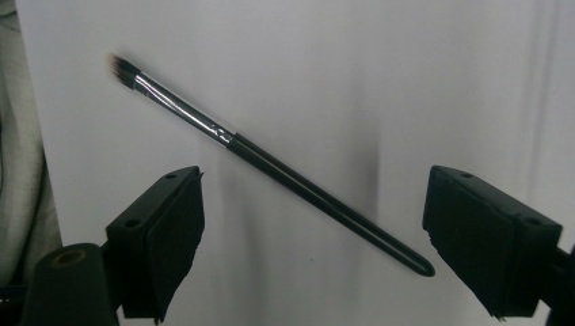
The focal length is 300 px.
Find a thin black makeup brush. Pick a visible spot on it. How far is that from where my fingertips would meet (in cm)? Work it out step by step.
Where the fingertips would meet: at (310, 185), depth ≈ 11.2 cm
Thin black makeup brush: at (130, 76), depth ≈ 11.1 cm
Forward = object depth - fingertip depth = 11.1 - 11.2 = -0.1 cm
Right of the fingertips ≈ -6.8 cm
Down from the fingertips ≈ -4.1 cm
Straight-line distance = √(forward² + right² + down²) = √((-0.1)² + (-6.8)² + (-4.1)²) = 7.9 cm
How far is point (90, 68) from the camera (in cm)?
11.1
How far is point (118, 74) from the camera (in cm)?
11.1
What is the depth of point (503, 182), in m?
0.12
